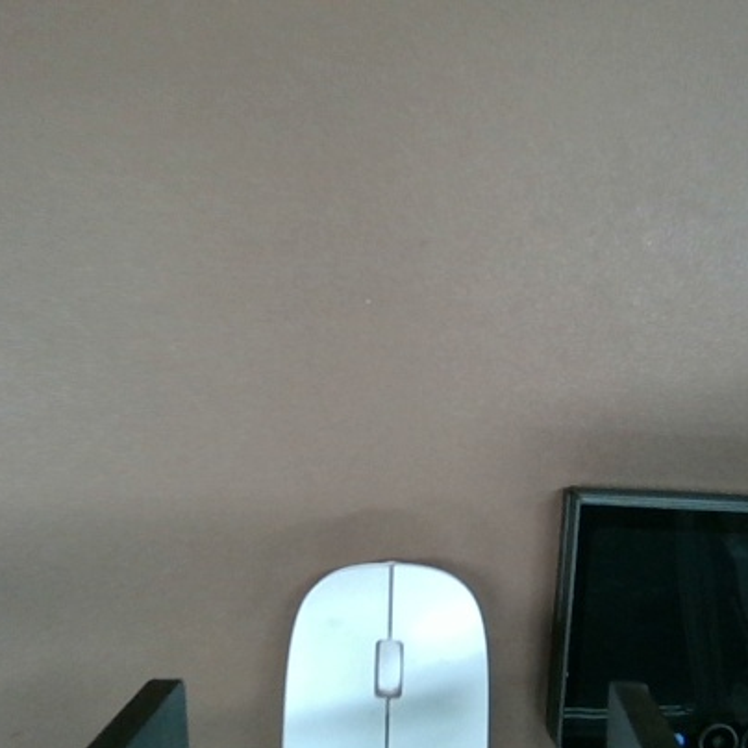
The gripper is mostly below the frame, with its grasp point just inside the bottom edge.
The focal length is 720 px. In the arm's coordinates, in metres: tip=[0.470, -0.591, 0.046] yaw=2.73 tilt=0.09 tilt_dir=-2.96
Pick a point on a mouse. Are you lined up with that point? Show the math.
Mouse: at (386, 674)
Going straight down, the gripper lands at: (396, 679)
Offset right in the image ≈ -0.003 m
Offset up in the image ≈ 0.001 m
Image right, in the arm's axes = (cos(yaw), sin(yaw)) = (cos(2.73), sin(2.73)) = (-0.916, 0.400)
Image up, in the arm's axes = (-sin(yaw), cos(yaw)) = (-0.400, -0.916)
Move = offset right × image right + offset up × image up = -0.003 × (-0.916, 0.400) + 0.001 × (-0.400, -0.916) = (0.002, -0.002) m
Target = tip + move = (0.470, -0.591) + (0.002, -0.002) = (0.472, -0.593) m
Length of the move = √(0.002² + (-0.002)²) = 0.003 m
Lined up (within 0.02 m)? 0.003 < 0.02, so yes
